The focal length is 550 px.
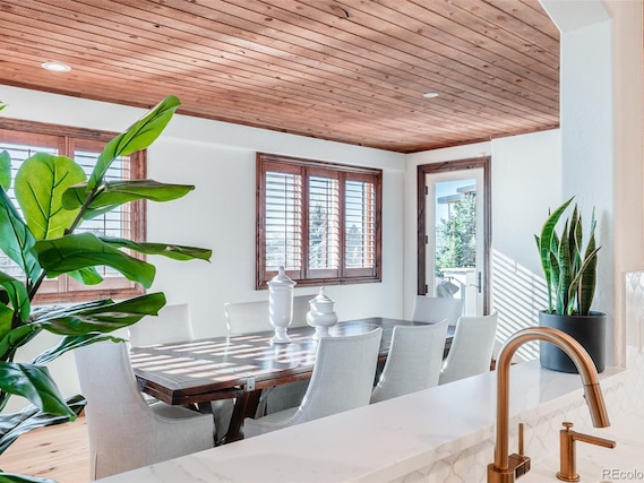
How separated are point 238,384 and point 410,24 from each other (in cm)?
195

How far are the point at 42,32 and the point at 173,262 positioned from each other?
2.24 m

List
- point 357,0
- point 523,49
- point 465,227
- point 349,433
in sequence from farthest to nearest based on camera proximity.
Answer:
point 465,227 > point 523,49 > point 357,0 > point 349,433

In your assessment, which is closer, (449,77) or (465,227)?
(449,77)

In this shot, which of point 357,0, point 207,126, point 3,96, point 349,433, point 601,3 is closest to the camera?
point 349,433

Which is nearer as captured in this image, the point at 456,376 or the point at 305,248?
the point at 456,376

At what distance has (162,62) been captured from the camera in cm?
337

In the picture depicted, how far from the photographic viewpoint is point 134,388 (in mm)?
2307

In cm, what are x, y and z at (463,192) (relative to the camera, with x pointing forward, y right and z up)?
(617, 157, 54)

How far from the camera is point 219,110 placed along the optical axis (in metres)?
4.65

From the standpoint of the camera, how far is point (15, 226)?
1.76ft

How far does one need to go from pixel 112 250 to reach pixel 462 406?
3.11ft

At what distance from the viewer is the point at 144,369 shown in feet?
8.66

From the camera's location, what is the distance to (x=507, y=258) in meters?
5.62

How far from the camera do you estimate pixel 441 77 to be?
3712 mm

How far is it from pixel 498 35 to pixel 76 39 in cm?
227

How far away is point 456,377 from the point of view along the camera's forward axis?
3.30 metres

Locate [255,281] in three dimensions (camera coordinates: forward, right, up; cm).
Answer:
(524, -63, -38)

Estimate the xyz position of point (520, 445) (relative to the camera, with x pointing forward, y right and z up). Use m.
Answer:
(1.09, 0.39, -0.40)

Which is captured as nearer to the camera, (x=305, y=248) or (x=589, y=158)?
(x=589, y=158)

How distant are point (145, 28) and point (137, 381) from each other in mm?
1763

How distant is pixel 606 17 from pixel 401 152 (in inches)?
194

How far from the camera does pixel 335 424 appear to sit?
1.11 metres
